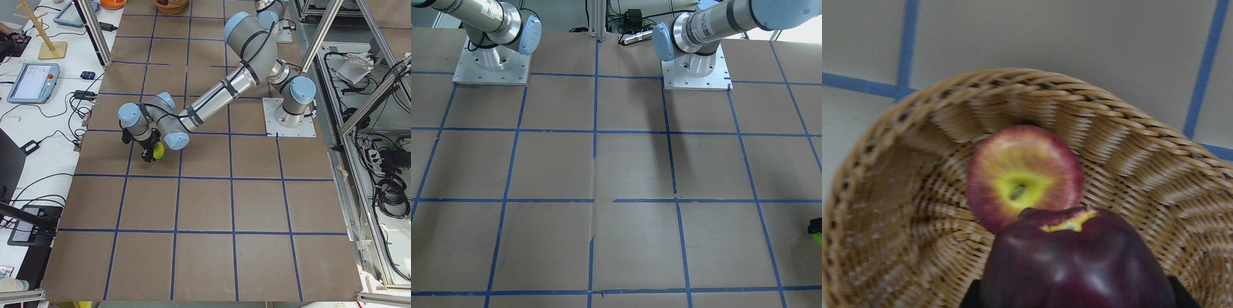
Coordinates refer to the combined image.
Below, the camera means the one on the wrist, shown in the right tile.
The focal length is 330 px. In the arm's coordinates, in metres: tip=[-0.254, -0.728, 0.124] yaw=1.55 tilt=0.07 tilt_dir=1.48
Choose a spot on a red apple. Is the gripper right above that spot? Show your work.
Red apple: pixel (1023, 178)
Going straight down, the gripper lands at: (1072, 289)
Offset right in the image: about -0.022 m
Offset up in the image: about 0.049 m
Image right, in the arm's axes = (cos(yaw), sin(yaw)) = (cos(1.55), sin(1.55)) = (0.021, 1.000)
Image up, in the arm's axes = (-sin(yaw), cos(yaw)) = (-1.000, 0.021)
Move = offset right * image right + offset up * image up = -0.022 * (0.021, 1.000) + 0.049 * (-1.000, 0.021) = (-0.049, -0.021) m
Goal = tip + move = (-0.254, -0.728) + (-0.049, -0.021) = (-0.303, -0.749) m
Length of the move = sqrt((-0.049)^2 + (-0.021)^2) = 0.053 m
Lined up (within 0.02 m)? 0.053 >= 0.02, so no
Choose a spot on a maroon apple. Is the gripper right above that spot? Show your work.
Maroon apple: pixel (1079, 284)
Going straight down, the gripper lands at: (1072, 289)
Offset right in the image: about 0.000 m
Offset up in the image: about 0.015 m
Image right, in the arm's axes = (cos(yaw), sin(yaw)) = (cos(1.55), sin(1.55)) = (0.021, 1.000)
Image up, in the arm's axes = (-sin(yaw), cos(yaw)) = (-1.000, 0.021)
Move = offset right * image right + offset up * image up = 0.000 * (0.021, 1.000) + 0.015 * (-1.000, 0.021) = (-0.015, 0.000) m
Goal = tip + move = (-0.254, -0.728) + (-0.015, 0.000) = (-0.269, -0.728) m
Length of the move = sqrt((-0.015)^2 + 0.000^2) = 0.015 m
Lined up (within 0.02 m)? 0.015 < 0.02, so yes
